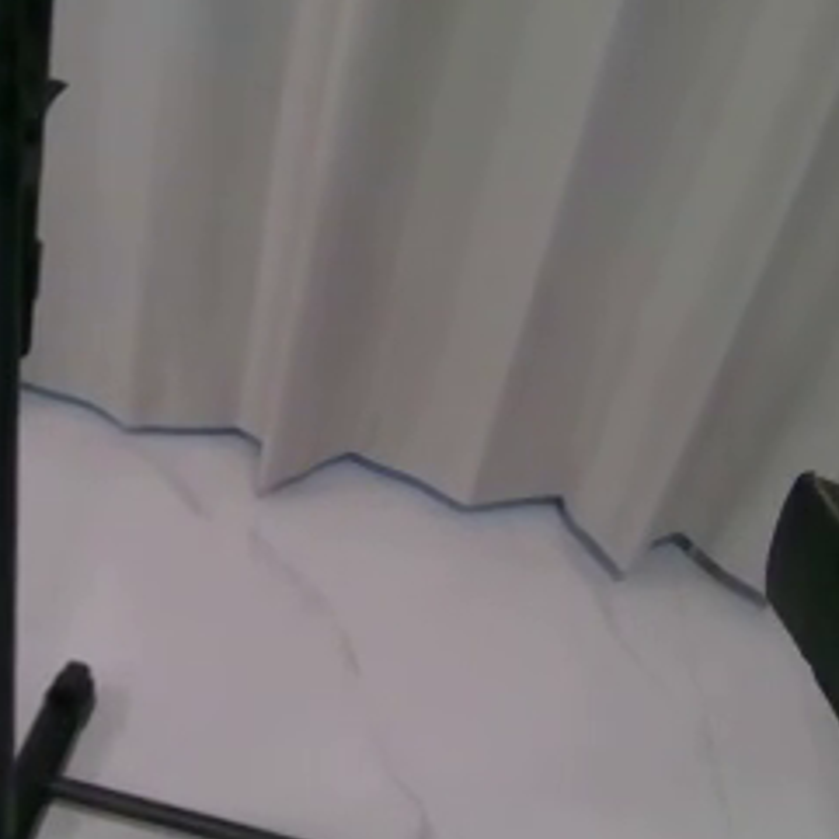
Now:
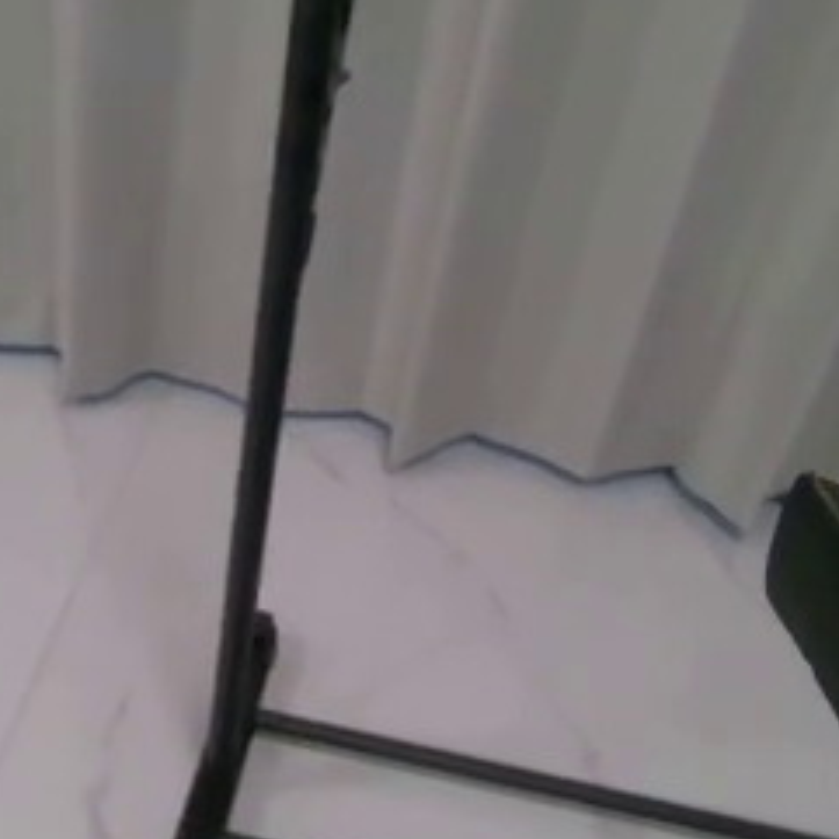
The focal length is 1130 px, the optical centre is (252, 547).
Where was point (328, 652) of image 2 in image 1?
[151, 708]
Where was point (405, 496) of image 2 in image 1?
[268, 524]
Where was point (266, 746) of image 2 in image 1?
[62, 818]
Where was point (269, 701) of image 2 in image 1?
[73, 765]
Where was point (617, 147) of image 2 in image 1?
[498, 163]
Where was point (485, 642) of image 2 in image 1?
[331, 698]
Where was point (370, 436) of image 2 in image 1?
[242, 455]
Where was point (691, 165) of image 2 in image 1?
[573, 186]
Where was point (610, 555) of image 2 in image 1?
[486, 601]
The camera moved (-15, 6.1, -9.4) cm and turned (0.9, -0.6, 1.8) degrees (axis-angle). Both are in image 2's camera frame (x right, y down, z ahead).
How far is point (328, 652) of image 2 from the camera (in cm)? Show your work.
In image 1: (151, 708)
Lens distortion: small
With the camera's turn undone = (151, 708) rotated by (-0.9, 0.6, -1.8) degrees = (168, 729)
Parallax in x = 168 − 328 = -160 px
Pixels from centre = 168 − 252 = -84 px
Depth = (focal length × move right − pixels from centre × move ahead) / parallax = (1130 × (-15) − (-84) × (-9.4)) / (-160) = (-16950 − 789.6) / (-160) = -17739.6 / (-160) = 110.9 cm
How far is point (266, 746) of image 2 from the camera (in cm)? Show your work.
In image 1: (62, 818)
Lens distortion: small
With the camera's turn undone = (62, 818) rotated by (-0.9, 0.6, -1.8) degrees = (82, 842)
Parallax in x = 82 − 266 = -184 px
Pixels from centre = 82 − 252 = -170 px
Depth = (focal length × move right − pixels from centre × move ahead) / parallax = (1130 × (-15) − (-170) × (-9.4)) / (-184) = (-16950 − 1598) / (-184) = -18548 / (-184) = 100.8 cm
